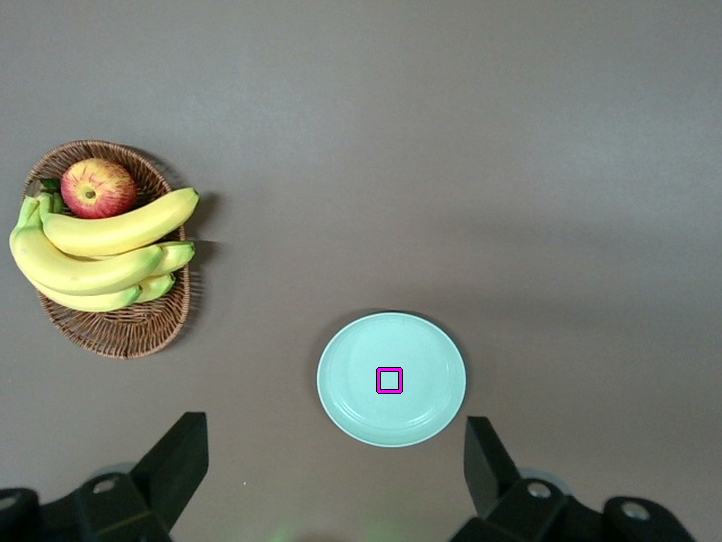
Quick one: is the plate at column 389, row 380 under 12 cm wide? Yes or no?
No
